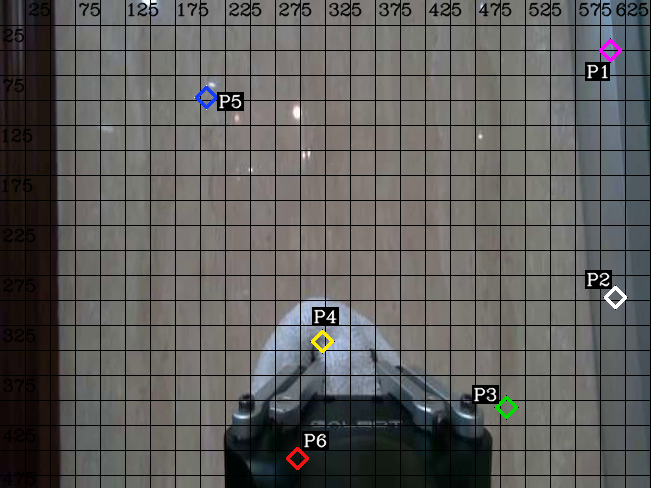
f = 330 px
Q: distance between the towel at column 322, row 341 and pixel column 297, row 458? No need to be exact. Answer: 6cm.
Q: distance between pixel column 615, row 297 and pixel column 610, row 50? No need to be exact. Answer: 15cm.
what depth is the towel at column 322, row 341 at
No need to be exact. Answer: 17cm.
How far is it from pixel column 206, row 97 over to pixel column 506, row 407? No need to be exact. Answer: 34cm.
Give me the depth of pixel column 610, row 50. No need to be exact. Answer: 27cm.
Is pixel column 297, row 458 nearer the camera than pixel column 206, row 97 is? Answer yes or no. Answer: Yes.
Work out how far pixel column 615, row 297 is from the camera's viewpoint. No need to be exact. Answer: 27cm.
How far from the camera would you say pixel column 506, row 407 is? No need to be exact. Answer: 29cm.
